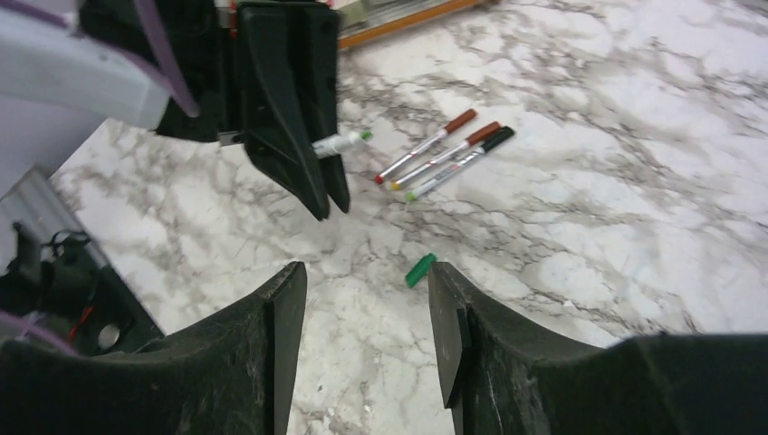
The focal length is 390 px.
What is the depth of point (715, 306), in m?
0.336
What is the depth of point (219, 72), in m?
0.243
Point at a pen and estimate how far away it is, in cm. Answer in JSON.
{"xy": [504, 133], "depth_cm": 43.8}
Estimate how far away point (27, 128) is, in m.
0.617
